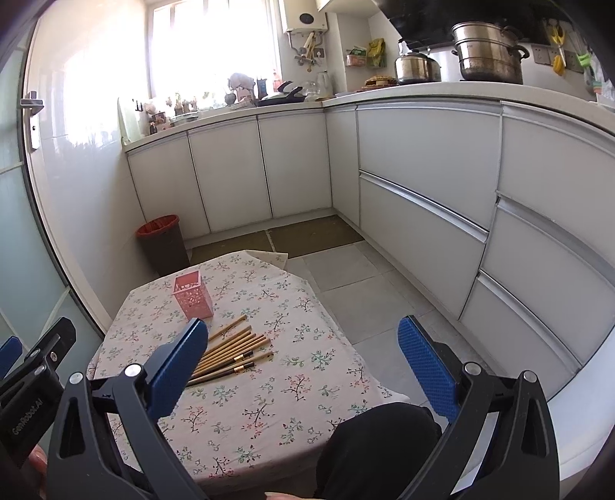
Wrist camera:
Q: Need depth of point column 246, row 150 from the camera. (in feet)
A: 4
Q: How much distance lies between point column 137, row 102 and point column 269, row 232, point to point, in feet?
A: 5
Q: Point column 260, row 391 and point column 191, row 241: distance, in feet?
A: 4
Q: what is distance of point column 137, row 102 to the camera
(in feet)
A: 4
Q: how far apart point column 338, row 254 and point column 407, row 164
(in feet)
A: 2
Q: Looking at this photo, is point column 191, row 241 farther from the camera than point column 407, row 164? Yes or no?
A: Yes.
